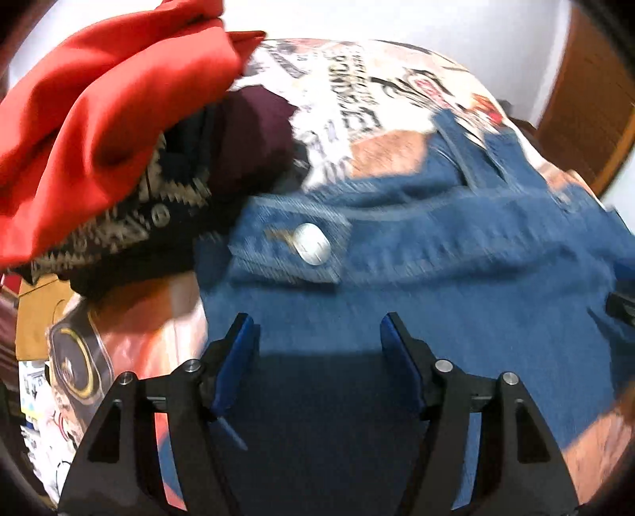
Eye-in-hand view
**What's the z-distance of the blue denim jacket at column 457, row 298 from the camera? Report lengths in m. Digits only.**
0.127

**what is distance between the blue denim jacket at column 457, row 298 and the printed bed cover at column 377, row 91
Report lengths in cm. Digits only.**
36.7

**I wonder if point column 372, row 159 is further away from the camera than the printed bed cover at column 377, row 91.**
no

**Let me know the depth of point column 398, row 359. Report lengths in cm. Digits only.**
8.8

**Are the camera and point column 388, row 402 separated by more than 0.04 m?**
yes

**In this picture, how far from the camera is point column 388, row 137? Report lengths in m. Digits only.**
0.201

